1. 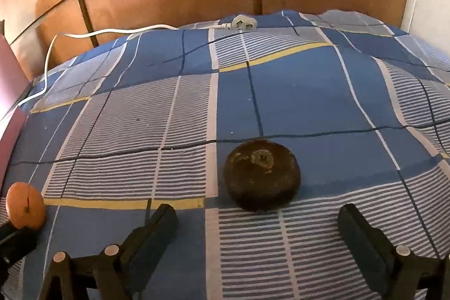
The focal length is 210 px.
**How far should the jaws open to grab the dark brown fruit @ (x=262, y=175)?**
4.1 cm

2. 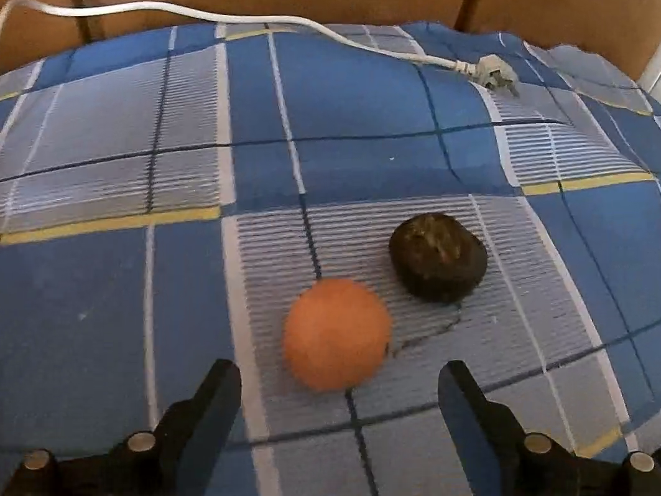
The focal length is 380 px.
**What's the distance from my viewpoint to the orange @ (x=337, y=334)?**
12.1 cm

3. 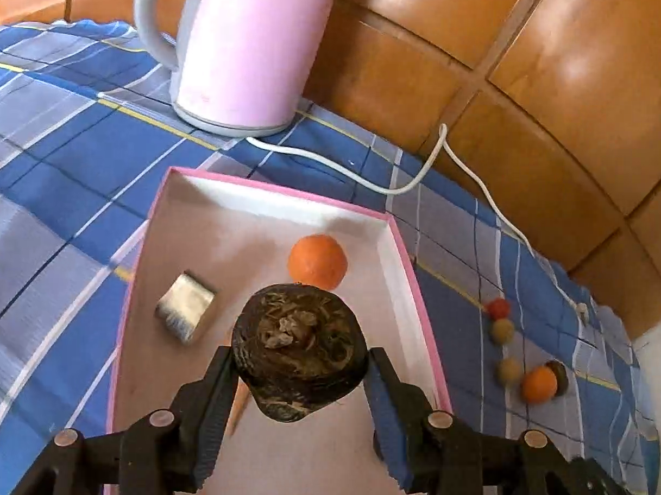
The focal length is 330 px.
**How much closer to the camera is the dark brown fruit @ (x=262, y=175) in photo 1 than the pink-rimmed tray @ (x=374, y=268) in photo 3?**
16.1 cm

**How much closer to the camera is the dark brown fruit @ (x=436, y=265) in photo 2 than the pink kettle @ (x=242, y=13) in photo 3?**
6.3 cm

